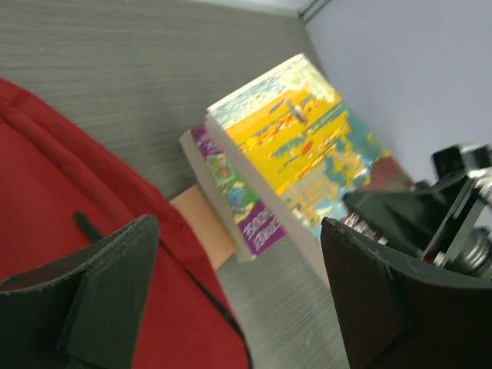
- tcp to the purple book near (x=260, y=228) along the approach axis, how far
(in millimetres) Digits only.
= 150
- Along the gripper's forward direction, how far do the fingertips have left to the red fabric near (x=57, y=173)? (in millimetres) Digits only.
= 110
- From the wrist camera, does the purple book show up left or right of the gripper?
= right
